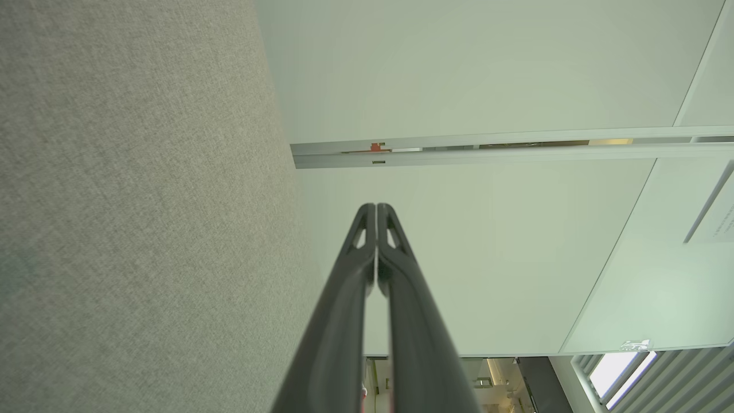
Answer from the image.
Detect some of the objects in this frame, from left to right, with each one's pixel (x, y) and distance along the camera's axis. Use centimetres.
gray fabric panel: [155, 256], 16.9 cm
white cabinet: [377, 70], 63.7 cm
white cabinet: [510, 255], 91.1 cm

